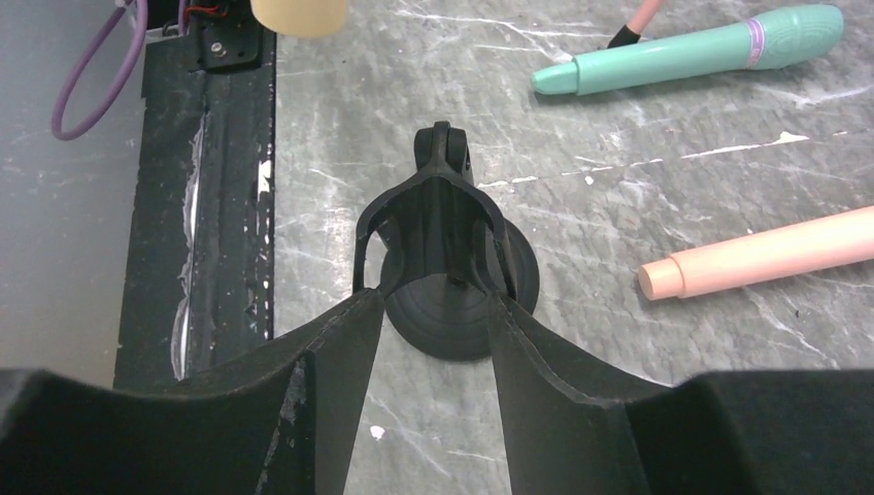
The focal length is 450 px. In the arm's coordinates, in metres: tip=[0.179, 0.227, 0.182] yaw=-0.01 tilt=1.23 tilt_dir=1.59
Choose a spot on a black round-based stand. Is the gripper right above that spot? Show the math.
Black round-based stand: pixel (435, 308)
Going straight down, the gripper lands at: (458, 359)
Offset right in the picture ~ -0.015 m
Offset up in the picture ~ 0.034 m
Picture right, in the arm's axes = (cos(yaw), sin(yaw)) = (cos(-0.01), sin(-0.01)) = (1.000, -0.010)
Picture up, in the arm's axes = (-sin(yaw), cos(yaw)) = (0.010, 1.000)
Move = offset right * picture right + offset up * picture up = -0.015 * (1.000, -0.010) + 0.034 * (0.010, 1.000) = (-0.015, 0.034) m
Goal = tip + move = (0.179, 0.227) + (-0.015, 0.034) = (0.164, 0.261) m
Distance to move = sqrt((-0.015)**2 + 0.034**2) = 0.037 m
Lined up (within 0.02 m)? 0.037 >= 0.02, so no
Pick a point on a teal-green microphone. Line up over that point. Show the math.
Teal-green microphone: pixel (791, 35)
Going straight down, the gripper lands at: (458, 359)
Offset right in the picture ~ 0.258 m
Offset up in the picture ~ 0.234 m
Picture right, in the arm's axes = (cos(yaw), sin(yaw)) = (cos(-0.01), sin(-0.01)) = (1.000, -0.010)
Picture up, in the arm's axes = (-sin(yaw), cos(yaw)) = (0.010, 1.000)
Move = offset right * picture right + offset up * picture up = 0.258 * (1.000, -0.010) + 0.234 * (0.010, 1.000) = (0.260, 0.231) m
Goal = tip + move = (0.179, 0.227) + (0.260, 0.231) = (0.439, 0.458) m
Distance to move = sqrt(0.260**2 + 0.231**2) = 0.348 m
Lined up before moving (within 0.02 m)? 0.348 >= 0.02, so no
